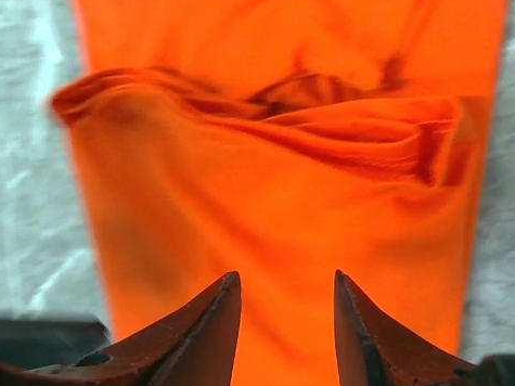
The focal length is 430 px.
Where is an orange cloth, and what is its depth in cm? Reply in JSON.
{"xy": [278, 127], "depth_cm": 18.1}
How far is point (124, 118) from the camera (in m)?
0.207
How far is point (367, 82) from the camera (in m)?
0.171
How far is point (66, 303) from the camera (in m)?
0.324
